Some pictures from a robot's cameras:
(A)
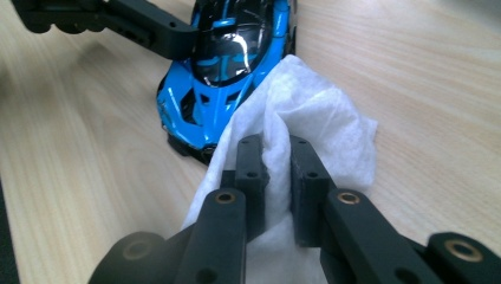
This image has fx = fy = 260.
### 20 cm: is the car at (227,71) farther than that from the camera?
no

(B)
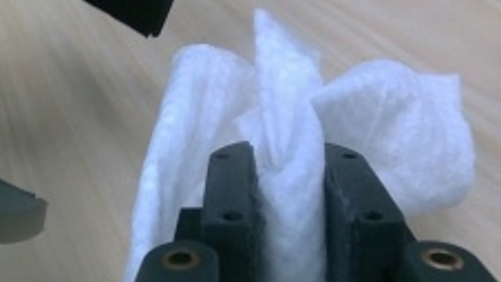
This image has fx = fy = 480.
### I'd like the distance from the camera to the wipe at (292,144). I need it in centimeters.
8.9

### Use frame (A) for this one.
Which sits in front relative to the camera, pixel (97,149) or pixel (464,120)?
pixel (464,120)

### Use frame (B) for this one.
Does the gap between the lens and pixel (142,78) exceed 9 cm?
yes

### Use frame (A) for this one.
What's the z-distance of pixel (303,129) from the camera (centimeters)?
9.5

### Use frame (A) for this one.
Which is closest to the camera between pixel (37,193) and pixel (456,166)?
pixel (456,166)

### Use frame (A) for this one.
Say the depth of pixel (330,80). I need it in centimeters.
13.8

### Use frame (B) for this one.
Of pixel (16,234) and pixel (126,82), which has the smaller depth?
pixel (16,234)

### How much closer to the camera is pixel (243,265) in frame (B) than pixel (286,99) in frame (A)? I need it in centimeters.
2.1

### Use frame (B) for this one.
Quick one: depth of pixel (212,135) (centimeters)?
10.0

